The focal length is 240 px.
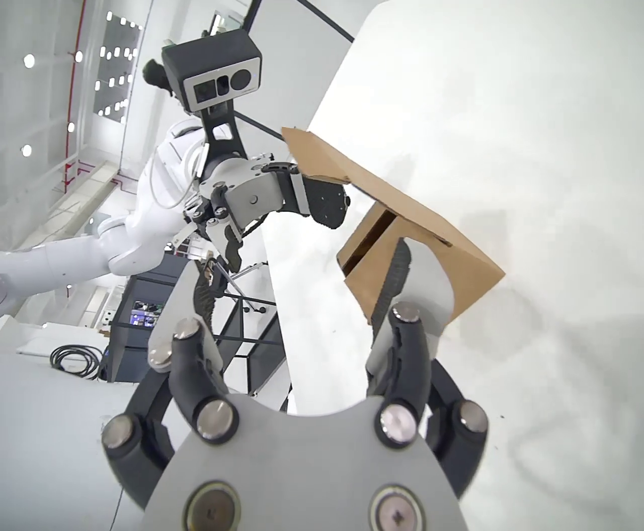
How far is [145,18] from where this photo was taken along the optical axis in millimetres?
4030

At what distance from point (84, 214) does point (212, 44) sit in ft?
21.140

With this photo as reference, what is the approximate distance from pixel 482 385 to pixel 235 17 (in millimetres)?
5976

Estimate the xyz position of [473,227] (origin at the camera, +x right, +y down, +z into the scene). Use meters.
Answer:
(0.142, -0.023, 0.209)

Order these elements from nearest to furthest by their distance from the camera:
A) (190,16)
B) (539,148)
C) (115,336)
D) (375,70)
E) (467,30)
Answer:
(539,148)
(467,30)
(375,70)
(115,336)
(190,16)

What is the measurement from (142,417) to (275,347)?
1850 mm

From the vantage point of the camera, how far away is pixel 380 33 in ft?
1.482

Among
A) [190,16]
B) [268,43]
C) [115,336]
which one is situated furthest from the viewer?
[190,16]

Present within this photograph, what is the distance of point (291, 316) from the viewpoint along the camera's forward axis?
0.441 meters

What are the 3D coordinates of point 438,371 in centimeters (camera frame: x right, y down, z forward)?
(4.3, 4.1, 8.0)

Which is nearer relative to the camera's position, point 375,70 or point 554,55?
point 554,55

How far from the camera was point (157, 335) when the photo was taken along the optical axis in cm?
8.2

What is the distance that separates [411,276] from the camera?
0.298 feet

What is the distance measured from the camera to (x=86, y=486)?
25.3 cm

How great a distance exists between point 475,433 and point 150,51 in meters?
6.668

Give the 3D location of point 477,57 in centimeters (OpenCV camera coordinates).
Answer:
(18.2, -21.7, 24.8)

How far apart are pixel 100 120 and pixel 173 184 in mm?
6712

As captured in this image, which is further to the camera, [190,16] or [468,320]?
[190,16]

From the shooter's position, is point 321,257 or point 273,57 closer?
point 321,257

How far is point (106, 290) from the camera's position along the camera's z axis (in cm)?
578.6

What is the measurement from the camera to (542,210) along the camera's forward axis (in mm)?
166

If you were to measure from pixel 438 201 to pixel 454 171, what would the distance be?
3.4cm

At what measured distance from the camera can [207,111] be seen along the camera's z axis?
21.3 centimetres
